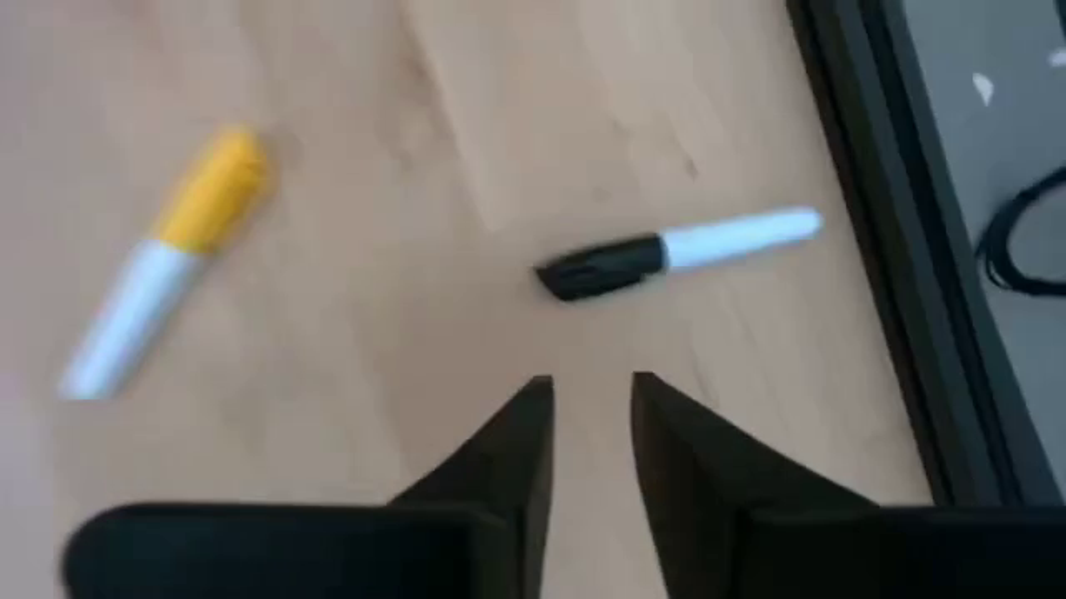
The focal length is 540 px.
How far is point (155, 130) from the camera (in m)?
0.146
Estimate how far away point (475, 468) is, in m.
0.066
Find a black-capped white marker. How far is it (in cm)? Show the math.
Location: (605, 267)
Edge pixels: (545, 284), (815, 211)
Apparent size = sqrt((815 - 545)**2 + (284 - 211)**2) = 280 px
Physical size ~ 8.3 cm
Depth = focal length * physical size / apparent size = 540 * 8.3 / 280 = 16.0 cm
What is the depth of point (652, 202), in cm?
15.7
